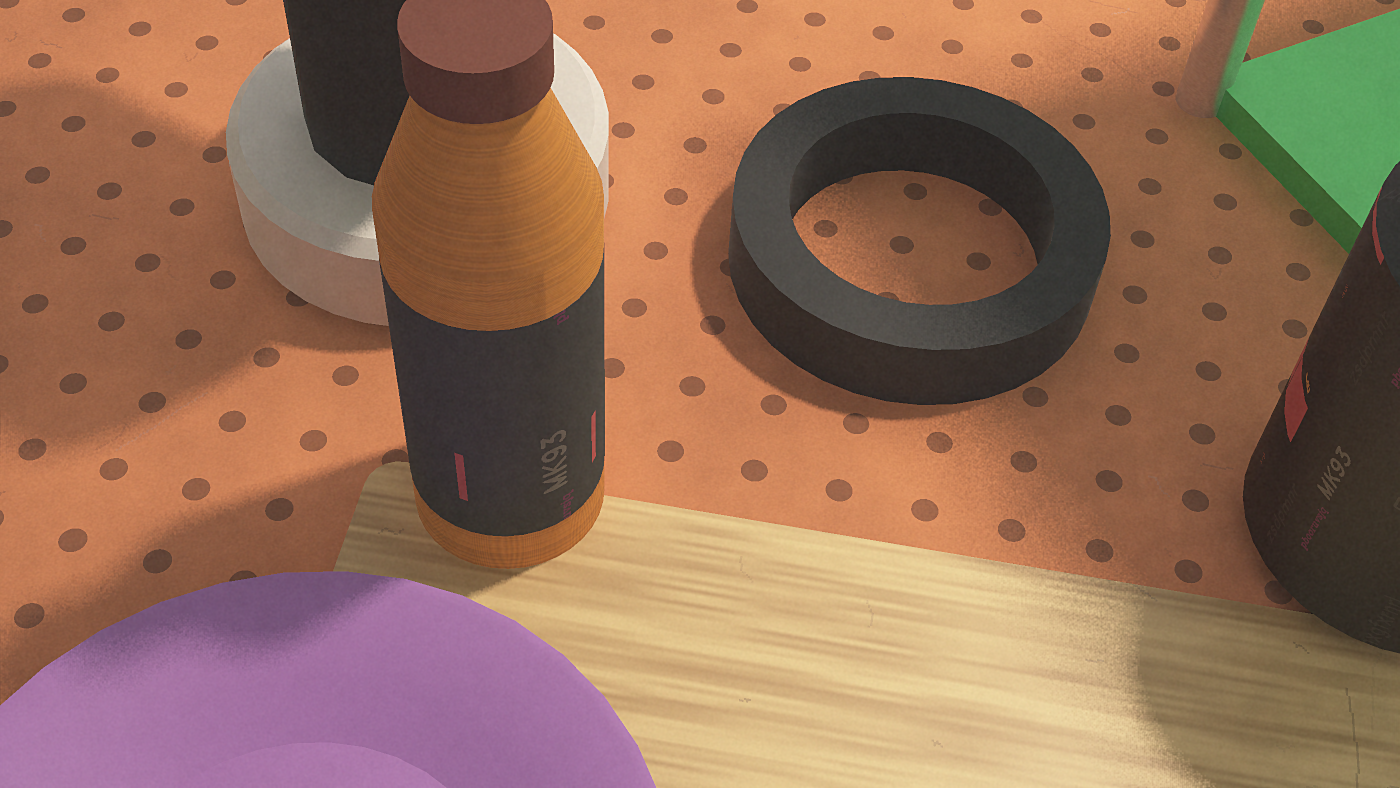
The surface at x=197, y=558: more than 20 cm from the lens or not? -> Yes.
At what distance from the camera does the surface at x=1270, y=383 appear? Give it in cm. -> 50 cm.
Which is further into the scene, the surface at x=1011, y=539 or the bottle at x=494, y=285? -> The surface at x=1011, y=539.
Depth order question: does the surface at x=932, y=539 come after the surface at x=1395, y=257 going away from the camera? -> Yes.
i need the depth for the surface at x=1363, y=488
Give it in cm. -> 41 cm.
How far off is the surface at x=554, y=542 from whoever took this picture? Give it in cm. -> 45 cm.
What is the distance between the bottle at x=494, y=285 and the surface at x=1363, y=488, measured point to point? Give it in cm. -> 21 cm.
